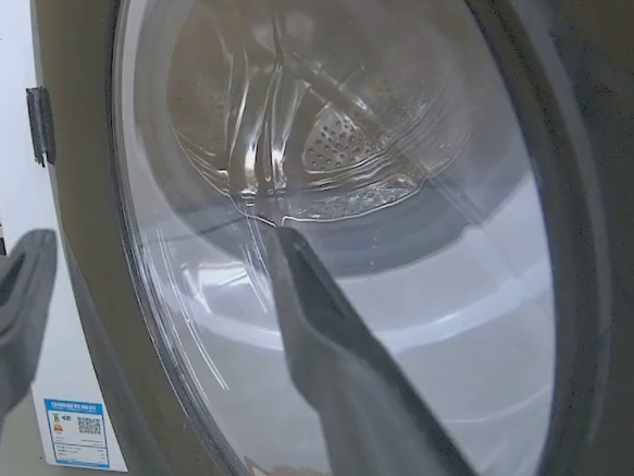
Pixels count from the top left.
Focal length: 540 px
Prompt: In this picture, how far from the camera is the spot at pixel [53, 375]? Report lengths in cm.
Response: ~53.1 centimeters

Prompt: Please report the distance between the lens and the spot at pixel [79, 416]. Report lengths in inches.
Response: ~22.1 inches

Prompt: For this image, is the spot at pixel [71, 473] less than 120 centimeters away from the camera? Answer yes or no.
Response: yes

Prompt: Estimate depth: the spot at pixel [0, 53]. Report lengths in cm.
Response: ~36.7 centimeters

